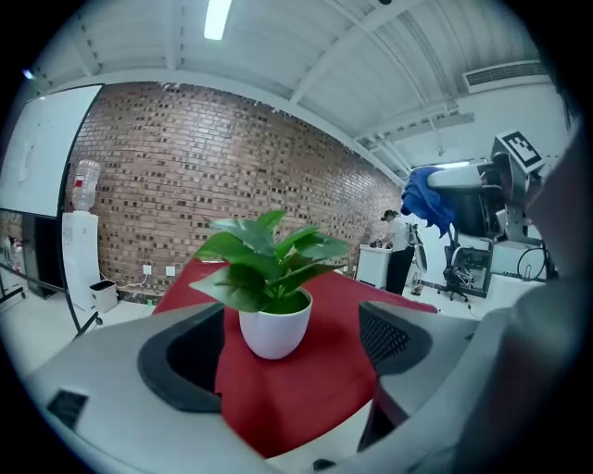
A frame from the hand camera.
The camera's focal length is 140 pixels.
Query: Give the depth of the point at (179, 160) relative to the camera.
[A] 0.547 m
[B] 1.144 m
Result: [B] 1.144 m
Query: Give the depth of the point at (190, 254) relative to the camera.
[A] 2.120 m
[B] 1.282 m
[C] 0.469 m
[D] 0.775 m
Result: [B] 1.282 m
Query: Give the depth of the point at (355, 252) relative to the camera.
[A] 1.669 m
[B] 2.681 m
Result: [B] 2.681 m
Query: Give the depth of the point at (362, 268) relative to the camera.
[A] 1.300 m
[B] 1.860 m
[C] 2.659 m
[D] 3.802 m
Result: [C] 2.659 m
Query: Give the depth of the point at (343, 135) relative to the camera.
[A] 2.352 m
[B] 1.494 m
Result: [A] 2.352 m
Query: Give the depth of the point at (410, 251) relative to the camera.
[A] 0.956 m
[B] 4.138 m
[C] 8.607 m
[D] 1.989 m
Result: [D] 1.989 m
